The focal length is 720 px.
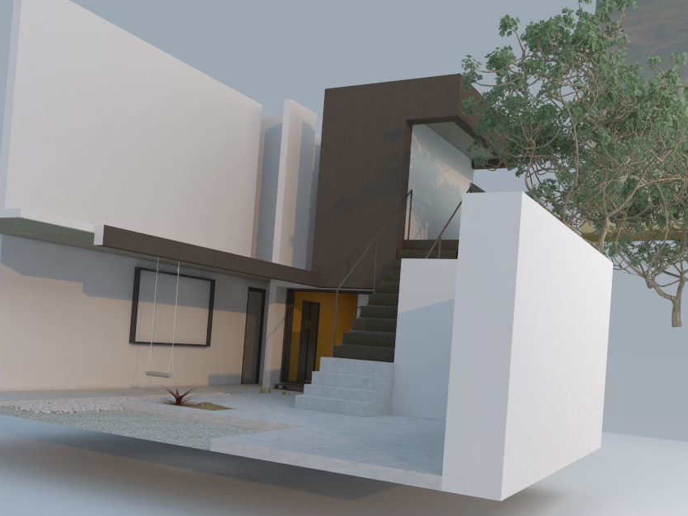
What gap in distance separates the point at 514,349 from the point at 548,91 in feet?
20.1

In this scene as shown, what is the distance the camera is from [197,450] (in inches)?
411

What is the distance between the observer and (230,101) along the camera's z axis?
47.6 feet

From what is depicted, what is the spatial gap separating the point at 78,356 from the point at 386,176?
6.06 meters

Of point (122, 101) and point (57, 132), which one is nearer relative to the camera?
point (57, 132)

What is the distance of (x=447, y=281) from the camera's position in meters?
10.0

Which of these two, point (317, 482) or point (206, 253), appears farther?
point (206, 253)

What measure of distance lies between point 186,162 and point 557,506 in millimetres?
8825

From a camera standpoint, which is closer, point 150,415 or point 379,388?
point 150,415

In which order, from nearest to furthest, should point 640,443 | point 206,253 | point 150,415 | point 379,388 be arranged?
point 150,415 → point 379,388 → point 206,253 → point 640,443

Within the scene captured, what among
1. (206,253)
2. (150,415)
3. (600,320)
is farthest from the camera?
(206,253)

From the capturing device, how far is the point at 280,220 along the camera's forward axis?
48.0 feet

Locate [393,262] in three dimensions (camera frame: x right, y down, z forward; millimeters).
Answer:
(860, 75, 12635)

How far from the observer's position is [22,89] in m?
10.6

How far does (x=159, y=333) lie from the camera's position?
1277 centimetres

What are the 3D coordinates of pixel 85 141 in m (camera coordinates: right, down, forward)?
(-3.97, -1.77, 11.49)

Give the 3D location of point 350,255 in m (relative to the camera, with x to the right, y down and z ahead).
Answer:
(0.12, -0.04, 13.34)

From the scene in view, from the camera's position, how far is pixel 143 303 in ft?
40.8

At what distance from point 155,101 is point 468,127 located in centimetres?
549

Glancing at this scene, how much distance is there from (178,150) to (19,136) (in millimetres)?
3195

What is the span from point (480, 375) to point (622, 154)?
5.90 m

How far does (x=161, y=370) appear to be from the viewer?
12.8 metres

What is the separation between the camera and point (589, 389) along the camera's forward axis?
8.10 meters
